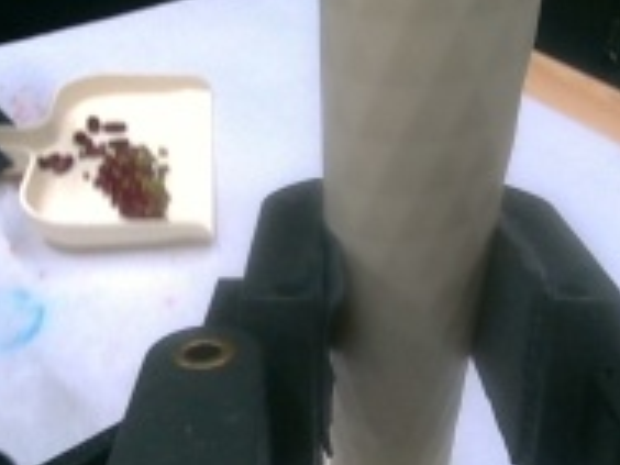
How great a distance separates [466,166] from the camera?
0.08 m

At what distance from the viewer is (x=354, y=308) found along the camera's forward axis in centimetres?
9.5

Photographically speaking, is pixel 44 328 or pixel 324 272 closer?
pixel 324 272

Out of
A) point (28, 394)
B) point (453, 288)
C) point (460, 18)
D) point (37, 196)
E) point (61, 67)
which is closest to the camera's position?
point (460, 18)

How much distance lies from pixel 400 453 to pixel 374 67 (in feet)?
0.23

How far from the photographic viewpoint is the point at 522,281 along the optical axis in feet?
0.27

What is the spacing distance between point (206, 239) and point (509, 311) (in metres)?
0.33

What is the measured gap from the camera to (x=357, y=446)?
0.12 metres

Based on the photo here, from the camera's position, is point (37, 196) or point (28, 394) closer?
point (28, 394)

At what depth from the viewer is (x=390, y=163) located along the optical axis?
0.08 meters

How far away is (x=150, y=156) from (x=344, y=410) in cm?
36.8

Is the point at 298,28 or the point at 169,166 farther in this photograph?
the point at 298,28

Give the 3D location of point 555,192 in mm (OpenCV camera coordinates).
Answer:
(151, -24, 433)

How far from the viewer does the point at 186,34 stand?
60.1cm

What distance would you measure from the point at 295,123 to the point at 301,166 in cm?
5.1

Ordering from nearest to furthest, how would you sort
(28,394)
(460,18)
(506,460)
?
(460,18), (506,460), (28,394)

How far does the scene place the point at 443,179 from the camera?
0.265 feet

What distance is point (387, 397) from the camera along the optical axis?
10.4cm

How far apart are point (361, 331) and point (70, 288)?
303 mm

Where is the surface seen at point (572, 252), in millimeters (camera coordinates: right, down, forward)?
(31, 2, 83)

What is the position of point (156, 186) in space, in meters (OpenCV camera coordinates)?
(-0.091, -0.028, 0.433)

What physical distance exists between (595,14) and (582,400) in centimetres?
165.5

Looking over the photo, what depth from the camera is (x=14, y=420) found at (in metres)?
0.31
